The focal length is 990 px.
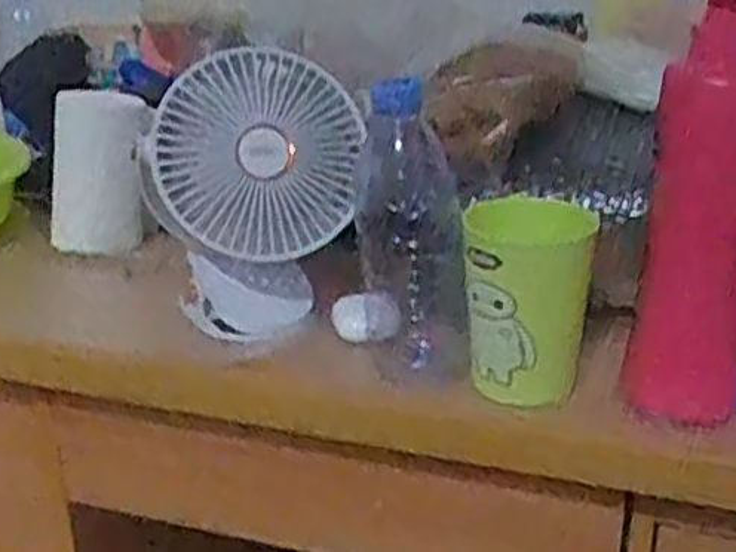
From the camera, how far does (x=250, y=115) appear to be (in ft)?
2.203

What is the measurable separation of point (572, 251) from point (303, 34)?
1.899ft

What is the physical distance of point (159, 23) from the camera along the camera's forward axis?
1155mm

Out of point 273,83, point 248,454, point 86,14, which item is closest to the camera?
point 273,83

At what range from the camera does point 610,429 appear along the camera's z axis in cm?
61.1

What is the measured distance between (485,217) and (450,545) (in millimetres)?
273

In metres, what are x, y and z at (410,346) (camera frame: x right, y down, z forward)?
(0.028, 0.047, 0.657)

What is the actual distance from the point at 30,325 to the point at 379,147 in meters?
0.388

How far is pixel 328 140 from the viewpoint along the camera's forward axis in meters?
0.690

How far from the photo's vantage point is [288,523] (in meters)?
0.784

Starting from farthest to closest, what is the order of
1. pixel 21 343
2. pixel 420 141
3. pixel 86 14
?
pixel 86 14
pixel 21 343
pixel 420 141

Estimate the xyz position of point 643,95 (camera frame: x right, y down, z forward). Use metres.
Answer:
(0.236, -0.155, 0.843)

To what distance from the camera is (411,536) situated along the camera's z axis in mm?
763

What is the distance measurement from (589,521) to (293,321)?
26.4 cm

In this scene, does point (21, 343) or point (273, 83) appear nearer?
point (273, 83)

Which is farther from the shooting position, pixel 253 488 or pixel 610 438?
pixel 253 488

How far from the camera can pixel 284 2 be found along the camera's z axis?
43.55 inches

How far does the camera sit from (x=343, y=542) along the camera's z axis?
2.549ft

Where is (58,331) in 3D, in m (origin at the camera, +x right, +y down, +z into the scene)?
(-0.262, 0.047, 0.855)

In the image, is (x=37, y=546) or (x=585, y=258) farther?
(x=37, y=546)

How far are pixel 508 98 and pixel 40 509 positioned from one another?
20.95 inches

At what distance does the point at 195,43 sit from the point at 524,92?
476 millimetres

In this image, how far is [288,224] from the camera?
676mm
